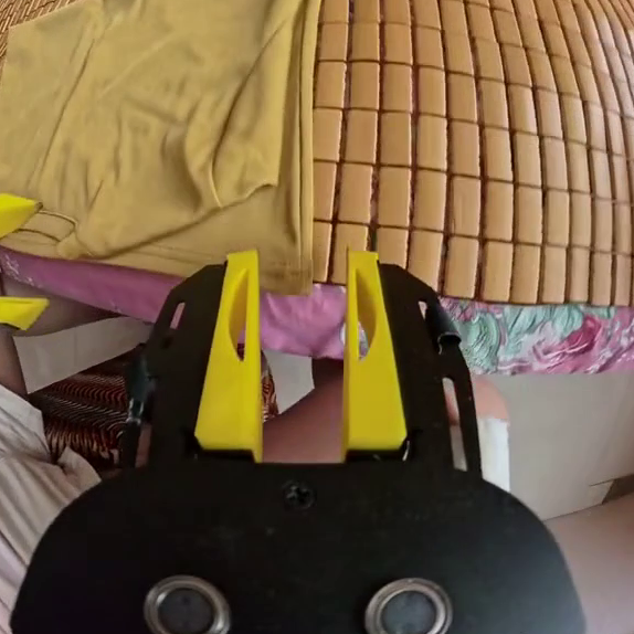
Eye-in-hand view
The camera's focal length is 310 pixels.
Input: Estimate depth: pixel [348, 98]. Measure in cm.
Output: Close to 18.9 cm.
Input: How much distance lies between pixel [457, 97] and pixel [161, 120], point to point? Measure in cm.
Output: Approximately 24.3 cm.
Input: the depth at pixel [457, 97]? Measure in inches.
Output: I'd say 7.0 in.
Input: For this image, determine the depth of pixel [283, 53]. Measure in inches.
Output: Approximately 6.9 in.
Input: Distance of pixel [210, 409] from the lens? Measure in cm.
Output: Pixel [210, 409] sits about 6.8 cm away.
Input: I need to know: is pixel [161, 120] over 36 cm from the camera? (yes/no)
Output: no
